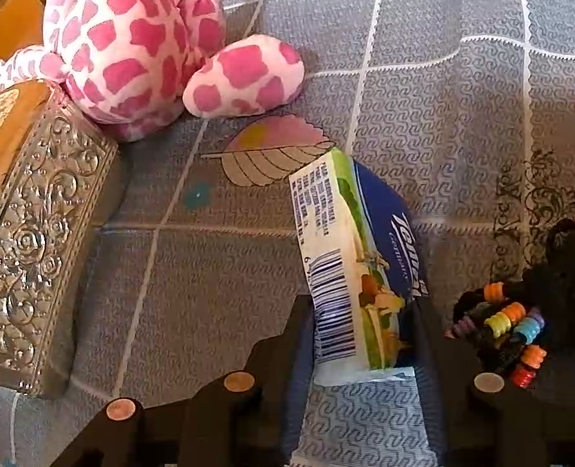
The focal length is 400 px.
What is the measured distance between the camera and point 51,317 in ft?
0.65

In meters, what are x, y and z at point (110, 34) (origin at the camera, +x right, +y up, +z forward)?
(-0.101, 0.103, 0.179)

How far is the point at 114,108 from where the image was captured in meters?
0.20

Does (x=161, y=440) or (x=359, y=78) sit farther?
(x=359, y=78)

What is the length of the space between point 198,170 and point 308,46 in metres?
0.11

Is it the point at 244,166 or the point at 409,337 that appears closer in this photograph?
the point at 409,337

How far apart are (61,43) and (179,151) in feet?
0.35

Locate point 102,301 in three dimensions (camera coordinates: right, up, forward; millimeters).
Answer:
(-117, -43, 226)

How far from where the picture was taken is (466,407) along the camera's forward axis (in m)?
0.07

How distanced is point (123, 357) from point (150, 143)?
0.495 feet

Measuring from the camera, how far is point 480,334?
0.350ft

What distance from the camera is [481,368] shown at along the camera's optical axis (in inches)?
3.18

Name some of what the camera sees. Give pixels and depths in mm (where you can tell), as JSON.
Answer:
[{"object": "embossed silver tissue box", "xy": [4, 241]}, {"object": "pink-spotted plush", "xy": [146, 49], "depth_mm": 192}, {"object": "grey patterned tablecloth", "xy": [500, 43], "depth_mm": 178}]

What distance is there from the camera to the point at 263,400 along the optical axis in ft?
0.26

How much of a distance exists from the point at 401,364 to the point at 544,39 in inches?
7.69

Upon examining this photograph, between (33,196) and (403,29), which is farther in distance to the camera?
(403,29)

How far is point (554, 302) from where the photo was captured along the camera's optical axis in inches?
3.88

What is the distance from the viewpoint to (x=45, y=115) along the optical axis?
0.19m
